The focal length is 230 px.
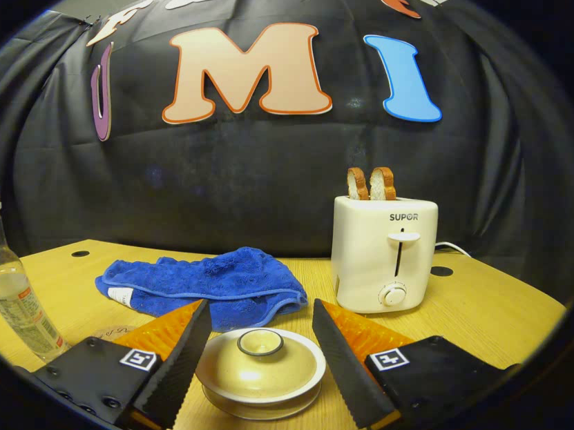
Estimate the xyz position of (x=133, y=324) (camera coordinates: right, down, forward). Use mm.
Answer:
(-200, 172, 206)

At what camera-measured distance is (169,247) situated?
52.7 cm

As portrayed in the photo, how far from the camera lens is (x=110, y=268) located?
0.304 meters

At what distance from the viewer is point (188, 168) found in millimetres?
452

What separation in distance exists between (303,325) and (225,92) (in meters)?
0.511

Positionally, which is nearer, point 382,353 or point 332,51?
point 382,353

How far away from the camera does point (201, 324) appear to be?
117mm

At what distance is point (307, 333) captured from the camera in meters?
0.236

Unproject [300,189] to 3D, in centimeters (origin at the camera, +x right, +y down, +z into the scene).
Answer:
(3.0, -6.2, 46.8)

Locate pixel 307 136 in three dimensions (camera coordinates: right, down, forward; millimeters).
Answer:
(45, -187, 433)

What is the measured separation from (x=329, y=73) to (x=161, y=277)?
0.575 metres

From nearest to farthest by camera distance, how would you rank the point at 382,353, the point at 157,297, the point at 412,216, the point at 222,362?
the point at 382,353 → the point at 222,362 → the point at 412,216 → the point at 157,297

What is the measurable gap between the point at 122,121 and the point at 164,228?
0.351 m

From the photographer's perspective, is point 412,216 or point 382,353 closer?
point 382,353

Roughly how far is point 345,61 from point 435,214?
0.439 metres

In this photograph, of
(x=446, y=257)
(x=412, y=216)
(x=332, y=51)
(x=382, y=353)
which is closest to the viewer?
(x=382, y=353)

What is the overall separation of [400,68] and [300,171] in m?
0.416

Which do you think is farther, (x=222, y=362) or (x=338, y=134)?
(x=338, y=134)

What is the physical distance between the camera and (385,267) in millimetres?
245

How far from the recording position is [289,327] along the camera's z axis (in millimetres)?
250

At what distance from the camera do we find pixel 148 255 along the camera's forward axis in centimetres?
48.6

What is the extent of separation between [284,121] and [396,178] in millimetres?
284

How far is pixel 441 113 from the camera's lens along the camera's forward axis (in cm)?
39.2
